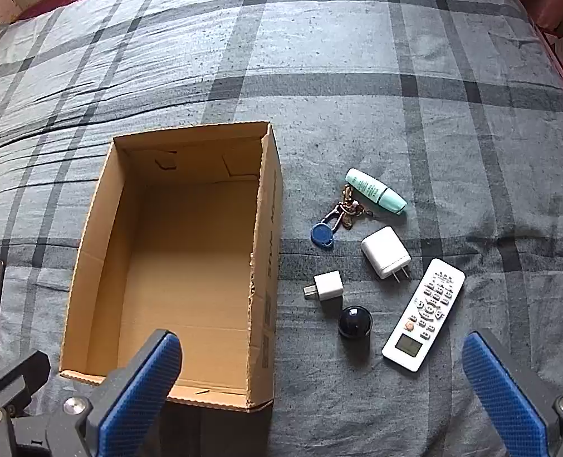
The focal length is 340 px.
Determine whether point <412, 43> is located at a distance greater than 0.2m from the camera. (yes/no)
yes
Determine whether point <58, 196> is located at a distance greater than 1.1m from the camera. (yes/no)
no
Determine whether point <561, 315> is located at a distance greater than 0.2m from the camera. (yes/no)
yes
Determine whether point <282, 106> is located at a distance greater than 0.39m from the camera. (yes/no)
yes
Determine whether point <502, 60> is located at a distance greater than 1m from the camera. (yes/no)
no
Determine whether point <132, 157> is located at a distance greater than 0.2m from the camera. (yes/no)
yes
